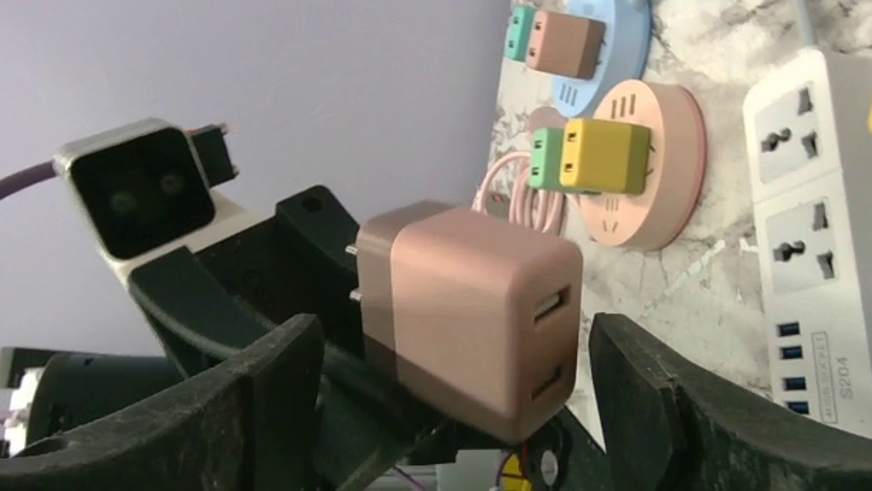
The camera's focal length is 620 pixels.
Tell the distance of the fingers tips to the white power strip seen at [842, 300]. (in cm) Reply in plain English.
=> 15.9 cm.
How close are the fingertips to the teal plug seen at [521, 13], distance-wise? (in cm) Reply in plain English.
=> Something like 37.7 cm.
